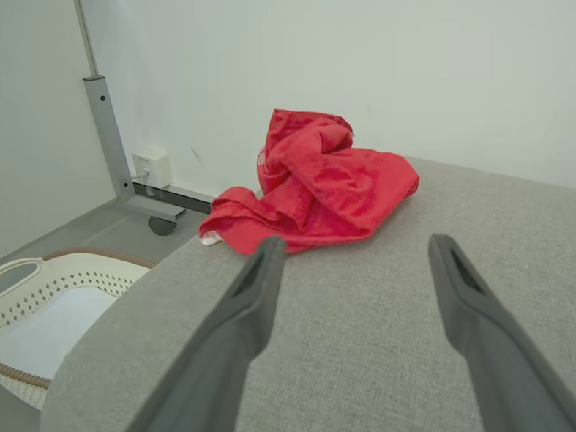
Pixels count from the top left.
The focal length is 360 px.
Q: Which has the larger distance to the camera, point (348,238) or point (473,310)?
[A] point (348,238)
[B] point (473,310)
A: A
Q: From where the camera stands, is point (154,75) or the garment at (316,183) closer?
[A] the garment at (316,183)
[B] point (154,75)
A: A
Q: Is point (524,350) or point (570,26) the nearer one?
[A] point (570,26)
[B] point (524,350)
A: B
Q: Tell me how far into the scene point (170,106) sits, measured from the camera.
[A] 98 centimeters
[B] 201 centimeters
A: A
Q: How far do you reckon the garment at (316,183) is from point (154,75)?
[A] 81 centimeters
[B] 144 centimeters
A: A
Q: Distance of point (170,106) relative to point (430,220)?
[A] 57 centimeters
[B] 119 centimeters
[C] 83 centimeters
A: C
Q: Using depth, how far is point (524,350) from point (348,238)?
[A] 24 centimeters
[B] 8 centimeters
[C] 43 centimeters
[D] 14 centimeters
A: A
